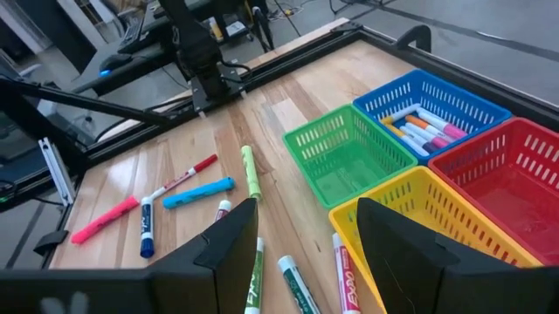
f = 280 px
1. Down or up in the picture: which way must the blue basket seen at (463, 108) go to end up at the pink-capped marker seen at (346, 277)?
Down
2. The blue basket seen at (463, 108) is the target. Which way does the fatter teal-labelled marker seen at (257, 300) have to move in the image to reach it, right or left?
Right
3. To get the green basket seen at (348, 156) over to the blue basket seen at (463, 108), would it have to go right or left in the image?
Right
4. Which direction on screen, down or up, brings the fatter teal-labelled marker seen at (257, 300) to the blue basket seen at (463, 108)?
Up
